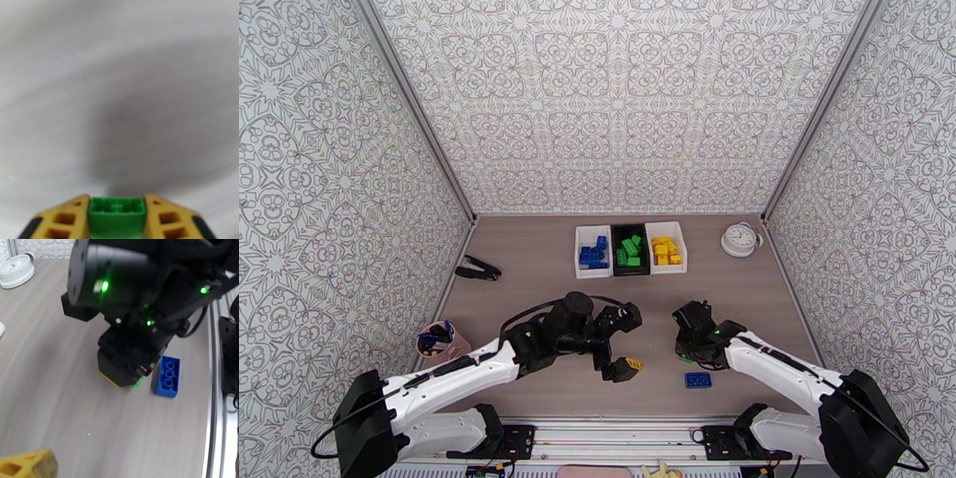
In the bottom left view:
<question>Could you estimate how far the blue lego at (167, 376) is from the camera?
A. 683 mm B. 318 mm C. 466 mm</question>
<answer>B.</answer>
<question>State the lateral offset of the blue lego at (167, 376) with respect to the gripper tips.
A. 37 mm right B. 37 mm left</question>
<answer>A.</answer>
